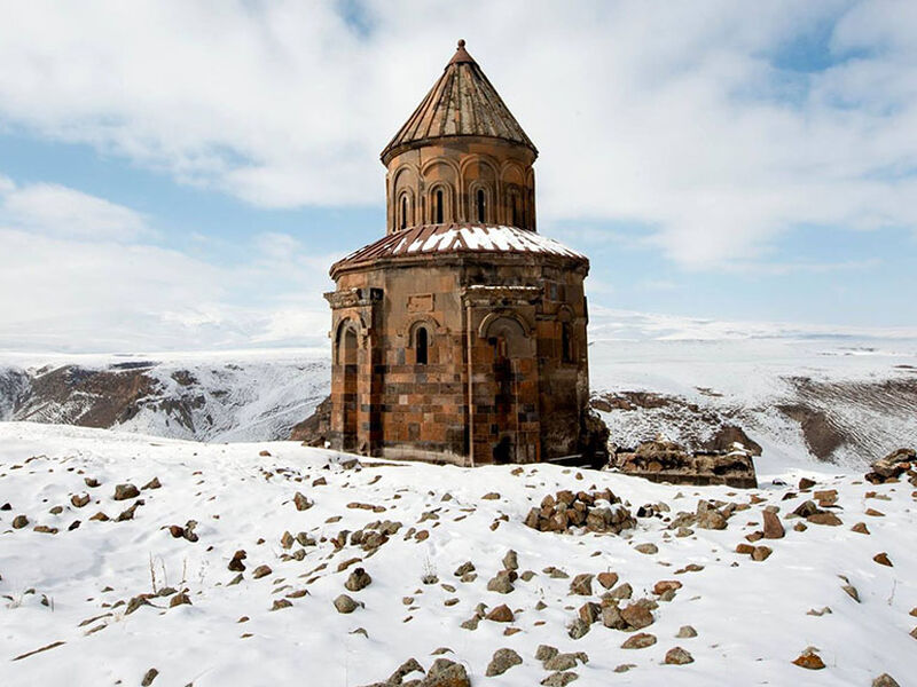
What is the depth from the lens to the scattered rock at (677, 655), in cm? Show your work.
Opposite edges: (663, 659), (693, 659)
Physical size across the line of sight ~ 18.8 cm
Size in pixels = 693 - 663 = 30 px
Focal length ~ 600 px
Depth = focal length * physical size / size in pixels = 600 * 18.8 / 30 = 376.0 cm
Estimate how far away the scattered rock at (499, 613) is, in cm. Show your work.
Opposite edges: (485, 616), (514, 616)
Physical size across the line of sight ~ 23.5 cm
Size in pixels = 514 - 485 = 29 px
Depth = focal length * physical size / size in pixels = 600 * 23.5 / 29 = 486.2 cm
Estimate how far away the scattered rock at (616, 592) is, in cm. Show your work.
Opposite edges: (603, 595), (633, 591)
Physical size across the line of sight ~ 26.3 cm
Size in pixels = sqrt((633 - 603)**2 + (595 - 591)**2) = 30 px
Depth = focal length * physical size / size in pixels = 600 * 26.3 / 30 = 526.0 cm
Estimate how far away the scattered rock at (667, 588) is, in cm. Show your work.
Opposite edges: (653, 587), (682, 587)
Physical size across the line of sight ~ 24.9 cm
Size in pixels = 682 - 653 = 29 px
Depth = focal length * physical size / size in pixels = 600 * 24.9 / 29 = 515.2 cm
